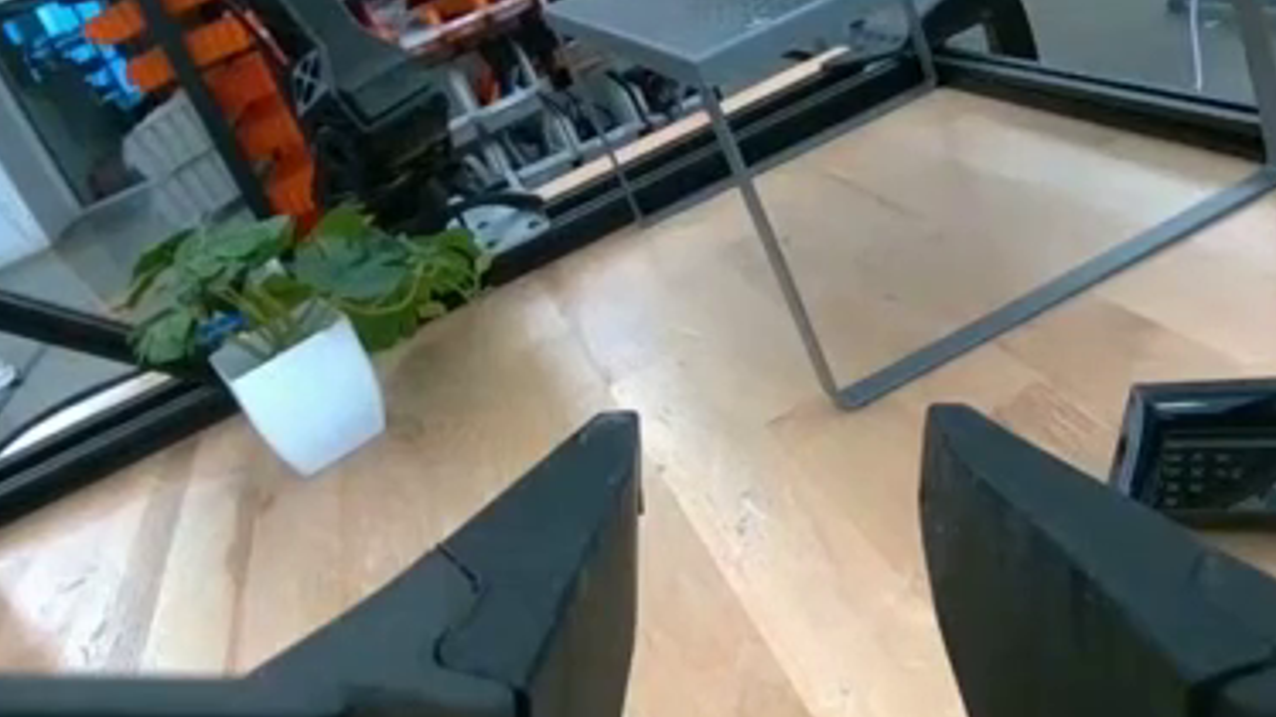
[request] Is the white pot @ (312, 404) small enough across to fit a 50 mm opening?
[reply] No.
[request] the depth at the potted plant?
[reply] The depth is 555 mm.
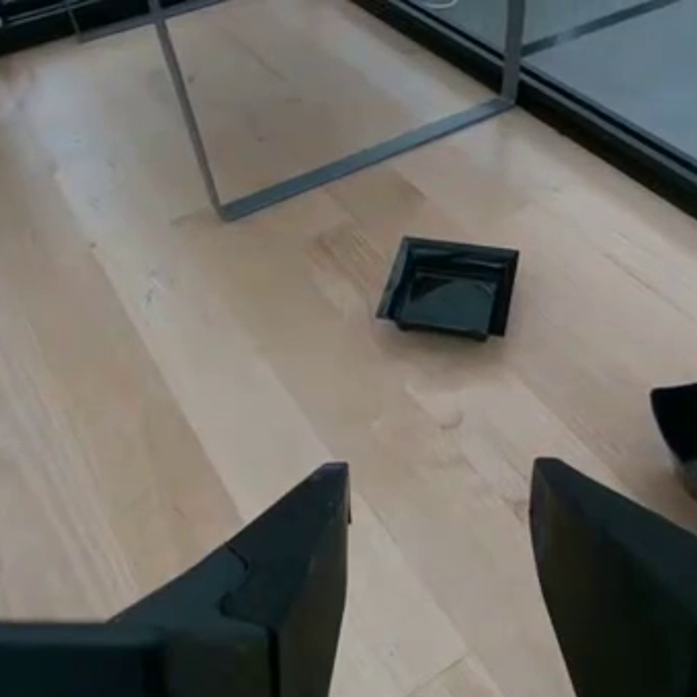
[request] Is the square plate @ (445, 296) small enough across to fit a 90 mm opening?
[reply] Yes.
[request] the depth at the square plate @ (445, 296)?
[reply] The depth is 339 mm.
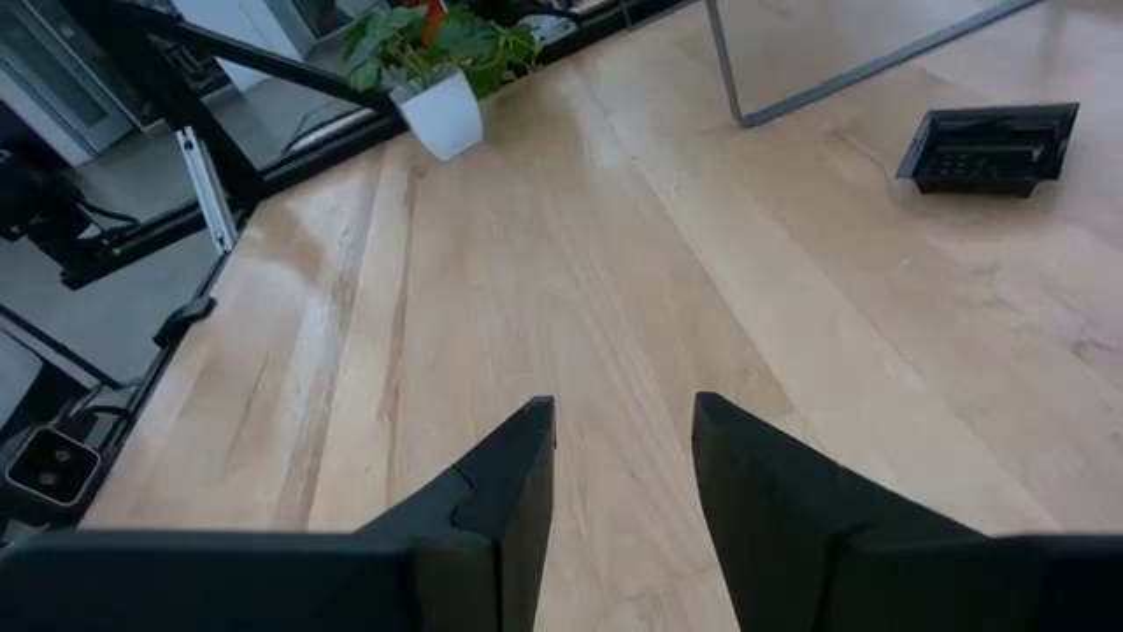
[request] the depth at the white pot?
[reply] The depth is 531 mm.
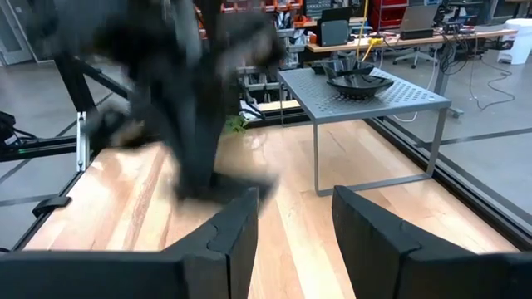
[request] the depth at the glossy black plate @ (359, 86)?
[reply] The depth is 450 mm.
